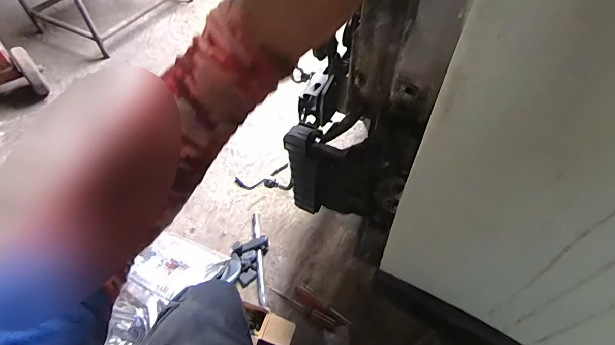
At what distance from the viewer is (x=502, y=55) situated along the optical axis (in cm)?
26.1

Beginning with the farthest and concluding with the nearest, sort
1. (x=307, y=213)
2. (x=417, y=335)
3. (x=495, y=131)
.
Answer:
(x=307, y=213)
(x=417, y=335)
(x=495, y=131)

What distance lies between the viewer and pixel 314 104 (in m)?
0.850

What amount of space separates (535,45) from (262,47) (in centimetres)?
18.5

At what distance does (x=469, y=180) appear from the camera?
0.339m

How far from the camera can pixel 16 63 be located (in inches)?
56.36

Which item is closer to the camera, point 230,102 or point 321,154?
point 230,102

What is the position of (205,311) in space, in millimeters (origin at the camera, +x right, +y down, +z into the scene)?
(-186, 254, 665)

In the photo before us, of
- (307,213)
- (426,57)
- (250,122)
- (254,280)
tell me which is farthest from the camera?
(250,122)

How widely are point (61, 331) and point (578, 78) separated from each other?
375 millimetres

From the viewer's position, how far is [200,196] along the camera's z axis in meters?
1.212

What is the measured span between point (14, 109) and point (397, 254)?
1644 millimetres

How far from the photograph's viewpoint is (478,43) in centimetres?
26.5

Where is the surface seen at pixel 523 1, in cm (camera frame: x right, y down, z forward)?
(14.0, -11.0, 23.6)

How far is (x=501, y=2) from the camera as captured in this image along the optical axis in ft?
0.793

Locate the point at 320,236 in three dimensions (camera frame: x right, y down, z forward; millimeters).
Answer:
(42, 198, 1134)

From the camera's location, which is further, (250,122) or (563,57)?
(250,122)

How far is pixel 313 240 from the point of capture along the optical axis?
1.125m

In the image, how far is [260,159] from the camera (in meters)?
1.341

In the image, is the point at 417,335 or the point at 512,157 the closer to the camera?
the point at 512,157

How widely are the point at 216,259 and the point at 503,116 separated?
901 mm

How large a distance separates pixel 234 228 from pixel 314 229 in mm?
252

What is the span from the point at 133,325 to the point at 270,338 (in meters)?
0.333
